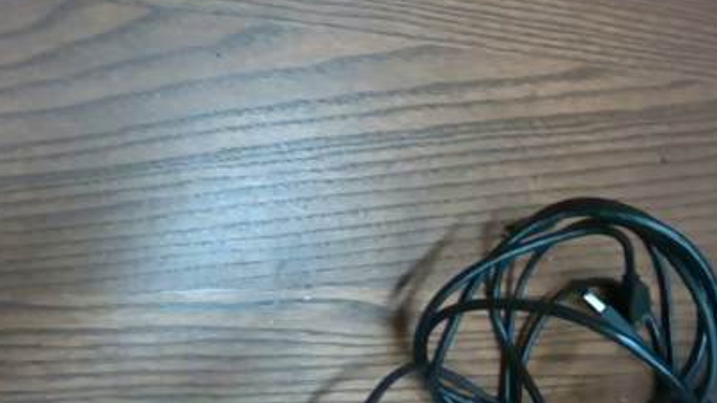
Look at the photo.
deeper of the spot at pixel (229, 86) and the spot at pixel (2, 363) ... the spot at pixel (229, 86)
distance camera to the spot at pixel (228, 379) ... 242 mm
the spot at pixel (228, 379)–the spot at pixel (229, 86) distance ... 128 mm
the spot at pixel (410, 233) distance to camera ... 282 mm
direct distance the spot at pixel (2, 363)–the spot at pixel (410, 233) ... 183 mm
